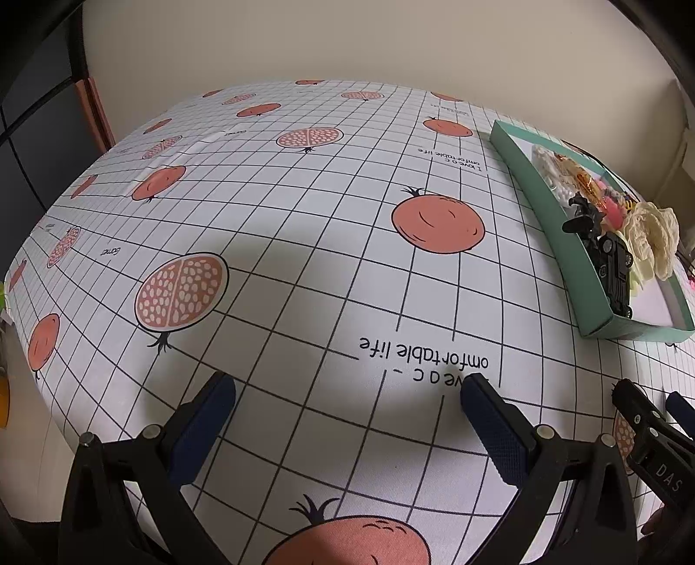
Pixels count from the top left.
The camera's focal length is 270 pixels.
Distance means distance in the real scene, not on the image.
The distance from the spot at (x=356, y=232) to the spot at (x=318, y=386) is 9.8 cm.
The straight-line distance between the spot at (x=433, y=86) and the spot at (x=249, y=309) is 54.6 cm.
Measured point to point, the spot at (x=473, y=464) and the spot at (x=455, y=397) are 3.4 cm apart.
